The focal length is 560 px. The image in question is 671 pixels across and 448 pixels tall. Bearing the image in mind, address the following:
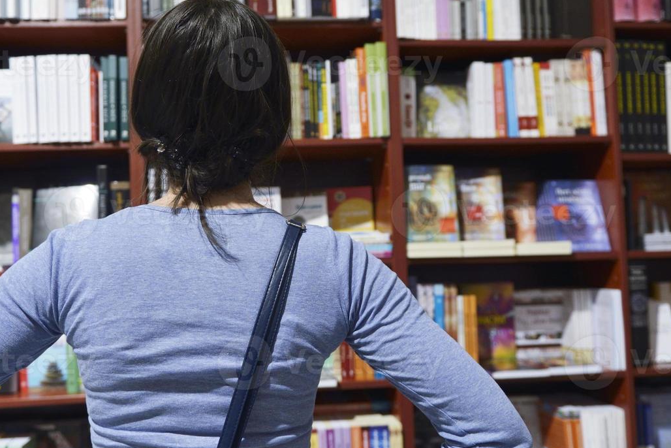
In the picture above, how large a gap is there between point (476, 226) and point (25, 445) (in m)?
1.70

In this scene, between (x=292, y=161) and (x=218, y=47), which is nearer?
(x=218, y=47)

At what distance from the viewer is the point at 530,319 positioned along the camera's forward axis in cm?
215

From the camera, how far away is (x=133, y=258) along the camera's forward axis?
65 centimetres

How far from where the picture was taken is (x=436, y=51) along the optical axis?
6.63ft

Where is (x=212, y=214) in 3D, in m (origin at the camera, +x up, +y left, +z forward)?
(0.01, 0.16, 0.70)

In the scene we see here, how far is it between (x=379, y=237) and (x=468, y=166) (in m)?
0.63

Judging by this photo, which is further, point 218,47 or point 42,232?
point 42,232

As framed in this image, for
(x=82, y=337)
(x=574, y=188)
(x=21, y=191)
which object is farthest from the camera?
(x=574, y=188)

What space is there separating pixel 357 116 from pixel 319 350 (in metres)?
1.30

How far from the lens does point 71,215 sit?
1831 mm

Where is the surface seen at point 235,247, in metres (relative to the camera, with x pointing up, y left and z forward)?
(-0.03, 0.12, 0.68)

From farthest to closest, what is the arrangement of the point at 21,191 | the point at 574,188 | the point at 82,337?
1. the point at 574,188
2. the point at 21,191
3. the point at 82,337

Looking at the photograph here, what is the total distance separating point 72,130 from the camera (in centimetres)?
175

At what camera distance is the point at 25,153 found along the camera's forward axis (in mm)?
1777

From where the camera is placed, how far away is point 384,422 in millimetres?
1832

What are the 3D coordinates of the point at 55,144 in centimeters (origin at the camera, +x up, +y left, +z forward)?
(26, 92, 176)

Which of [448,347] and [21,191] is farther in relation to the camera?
[21,191]

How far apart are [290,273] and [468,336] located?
1.42 metres

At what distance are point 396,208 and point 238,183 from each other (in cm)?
121

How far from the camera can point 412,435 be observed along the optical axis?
1844mm

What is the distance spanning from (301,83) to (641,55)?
1.24 m

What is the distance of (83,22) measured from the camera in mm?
1745
